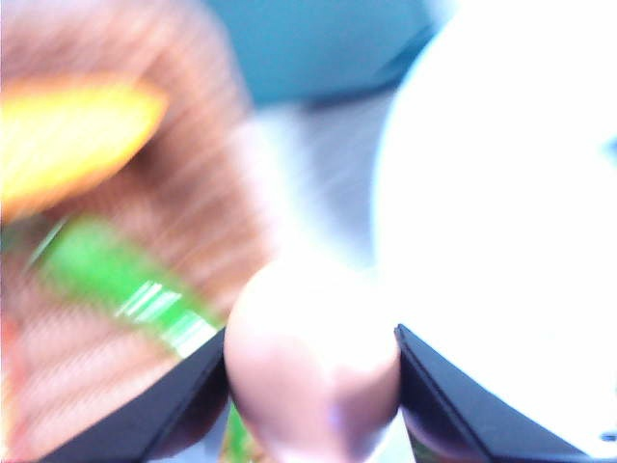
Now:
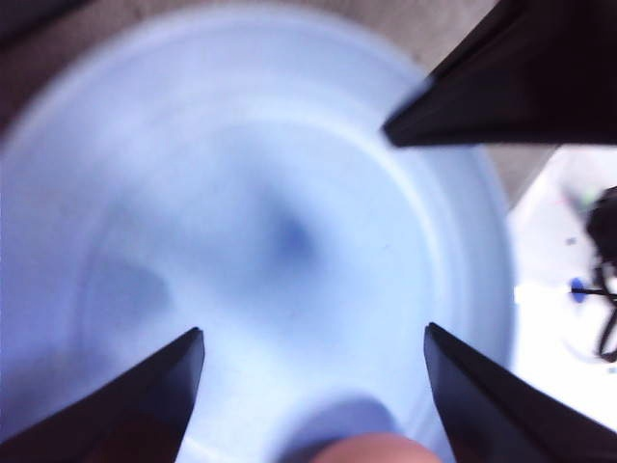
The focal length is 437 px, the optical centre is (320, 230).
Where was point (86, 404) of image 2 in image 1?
on the gripper
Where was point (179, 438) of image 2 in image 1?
on the gripper
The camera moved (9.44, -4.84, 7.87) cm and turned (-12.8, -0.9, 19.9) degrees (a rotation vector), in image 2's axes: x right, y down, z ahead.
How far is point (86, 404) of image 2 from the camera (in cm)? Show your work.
Match in image 1: it moves with the camera, so can't triangulate
Estimated depth ≈ 8.2 cm
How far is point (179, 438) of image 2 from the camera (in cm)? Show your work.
Match in image 1: it moves with the camera, so can't triangulate
Estimated depth ≈ 10.7 cm
